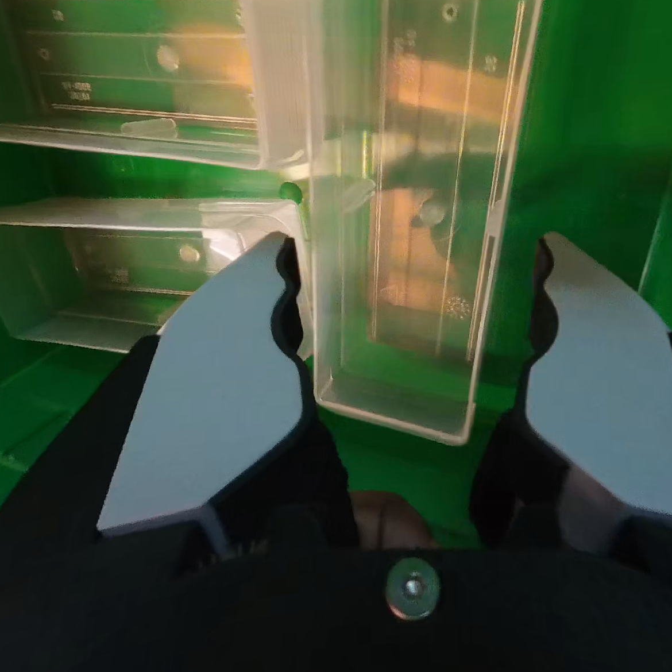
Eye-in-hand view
The spot at (x=643, y=5) and the spot at (x=149, y=255): distance, in millimetres? Spell it out. Answer: Two hundred eleven millimetres.
From this vantage point, how far off is the spot at (x=156, y=432), in millimetres? Spell it out. Answer: Eighty millimetres.
Which is at a greater distance from the camera, the spot at (x=378, y=633) or the spot at (x=491, y=394)? Answer: The spot at (x=491, y=394).
Figure out whether the spot at (x=149, y=255) or the spot at (x=643, y=5) is nearer the camera. Answer: The spot at (x=643, y=5).
How far back from the lens is the spot at (x=31, y=63), in millimetres? Spell it out. Answer: One hundred ninety-five millimetres.
